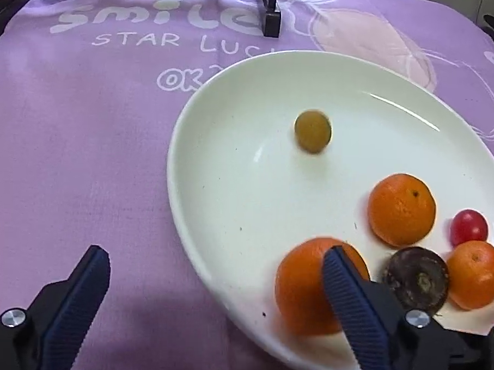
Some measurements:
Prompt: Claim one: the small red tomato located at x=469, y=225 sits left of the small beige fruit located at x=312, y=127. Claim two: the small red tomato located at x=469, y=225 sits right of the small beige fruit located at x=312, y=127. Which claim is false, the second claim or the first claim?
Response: the first claim

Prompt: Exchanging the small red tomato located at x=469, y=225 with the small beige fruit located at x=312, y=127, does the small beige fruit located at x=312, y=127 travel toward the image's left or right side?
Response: right

